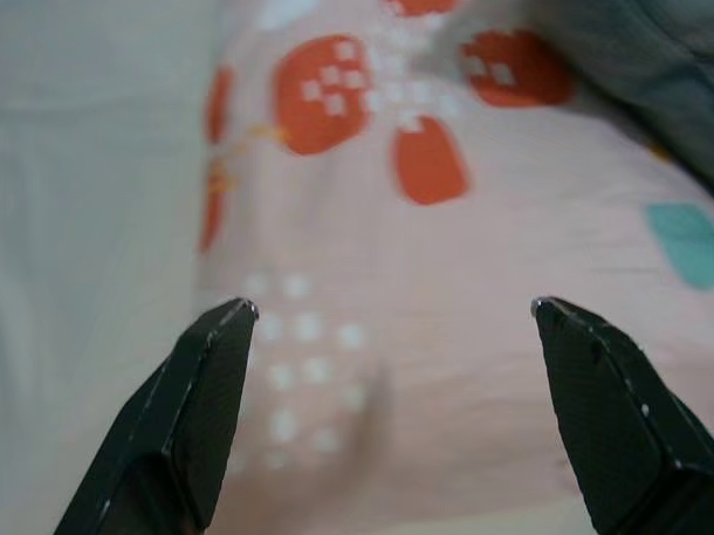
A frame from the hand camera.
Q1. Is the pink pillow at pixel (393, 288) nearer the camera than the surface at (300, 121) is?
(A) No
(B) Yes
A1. B

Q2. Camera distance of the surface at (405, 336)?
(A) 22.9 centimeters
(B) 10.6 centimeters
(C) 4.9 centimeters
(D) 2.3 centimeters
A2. A

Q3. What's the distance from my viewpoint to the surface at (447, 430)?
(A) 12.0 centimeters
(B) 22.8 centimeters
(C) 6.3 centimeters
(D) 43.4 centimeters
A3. B

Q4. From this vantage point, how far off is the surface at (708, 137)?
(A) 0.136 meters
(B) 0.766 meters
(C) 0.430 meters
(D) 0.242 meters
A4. D

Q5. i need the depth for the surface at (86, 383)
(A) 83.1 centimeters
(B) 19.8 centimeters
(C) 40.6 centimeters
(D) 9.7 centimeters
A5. C

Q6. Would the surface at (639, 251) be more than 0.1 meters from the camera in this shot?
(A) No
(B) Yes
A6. B

